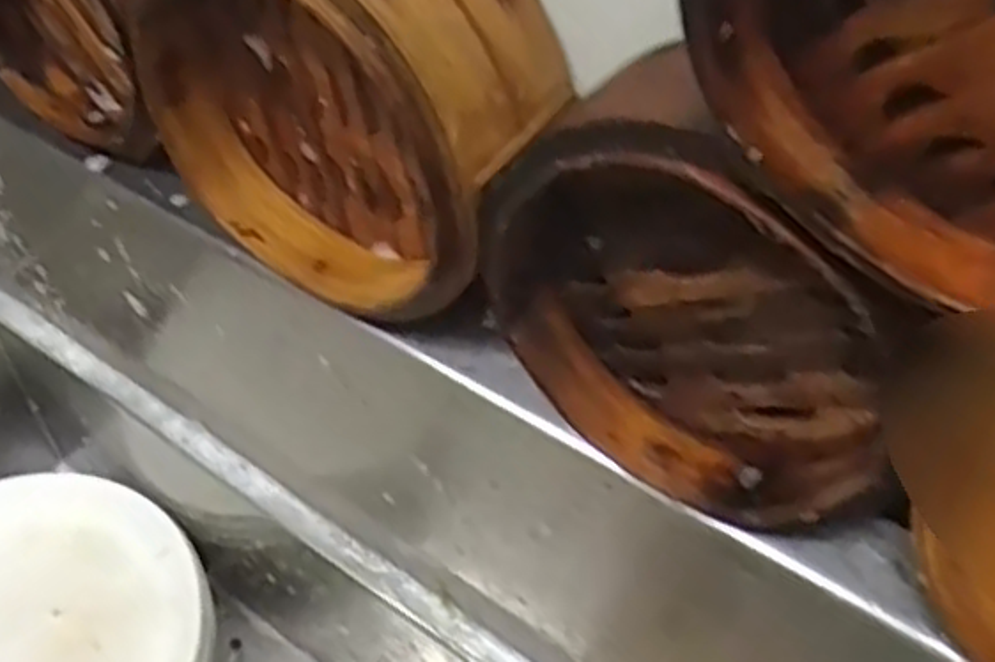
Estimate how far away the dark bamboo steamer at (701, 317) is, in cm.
33.0
